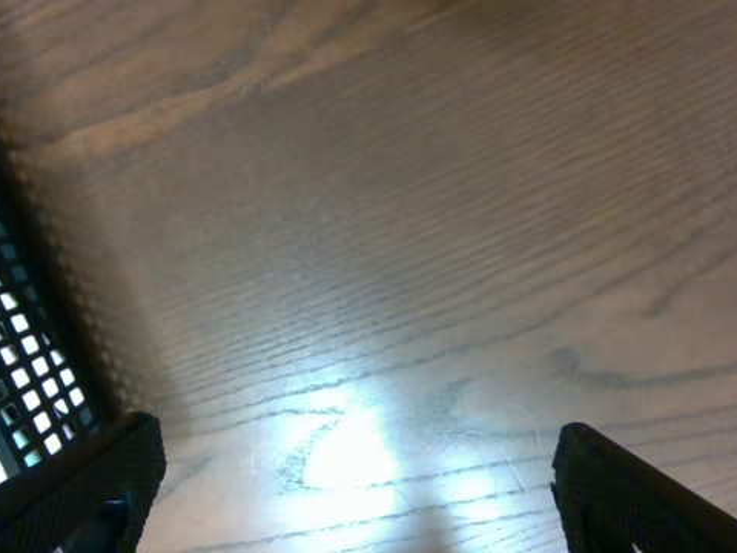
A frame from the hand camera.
Of the two, the point at (501, 77) and the point at (294, 440), the farther is the point at (294, 440).
The range from the camera to the point at (498, 351) is 0.274 metres.
The distance between the lens and the point at (281, 249) is 0.270 metres.
The distance separating the point at (501, 77) and the point at (498, 351) is roughly 0.141 metres.
The point at (515, 271) appears at a camera distance of 0.264 metres.
Judging by eye, the point at (255, 421) is 0.292 metres from the camera.
